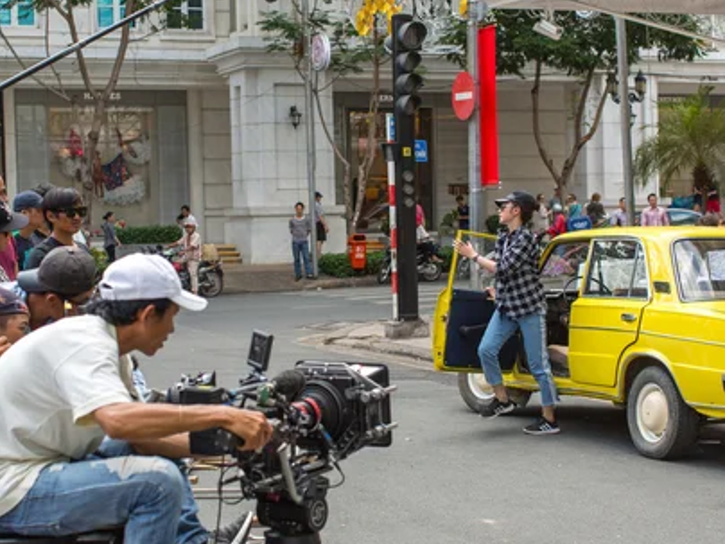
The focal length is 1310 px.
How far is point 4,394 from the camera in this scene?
4.11m

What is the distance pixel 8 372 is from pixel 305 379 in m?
1.12

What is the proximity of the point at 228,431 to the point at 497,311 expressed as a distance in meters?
6.24

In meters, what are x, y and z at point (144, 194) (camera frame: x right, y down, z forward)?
(-6.03, -2.13, 36.20)

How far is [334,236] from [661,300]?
24.7 meters

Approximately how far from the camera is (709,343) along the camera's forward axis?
8.60 m

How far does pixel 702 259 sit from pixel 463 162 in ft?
98.5

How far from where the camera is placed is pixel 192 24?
1374 inches

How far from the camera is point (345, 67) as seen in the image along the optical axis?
104ft

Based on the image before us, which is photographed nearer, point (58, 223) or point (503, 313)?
point (58, 223)

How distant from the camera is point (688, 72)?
1583 inches

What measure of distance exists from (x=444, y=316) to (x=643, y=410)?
82.3 inches

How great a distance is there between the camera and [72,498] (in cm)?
409

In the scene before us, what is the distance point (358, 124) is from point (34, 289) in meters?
33.1

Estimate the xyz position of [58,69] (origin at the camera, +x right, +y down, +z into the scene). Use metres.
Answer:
(-7.85, -5.23, 33.78)

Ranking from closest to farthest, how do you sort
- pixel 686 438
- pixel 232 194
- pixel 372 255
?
pixel 686 438
pixel 372 255
pixel 232 194

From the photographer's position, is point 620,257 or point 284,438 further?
point 620,257

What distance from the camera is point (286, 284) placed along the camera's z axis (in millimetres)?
29065

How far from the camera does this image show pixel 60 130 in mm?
35062

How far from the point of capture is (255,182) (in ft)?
108

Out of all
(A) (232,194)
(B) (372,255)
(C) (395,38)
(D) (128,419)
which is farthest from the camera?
(A) (232,194)

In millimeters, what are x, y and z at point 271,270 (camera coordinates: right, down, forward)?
(-2204, -44, 31874)

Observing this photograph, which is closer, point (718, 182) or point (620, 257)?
point (620, 257)
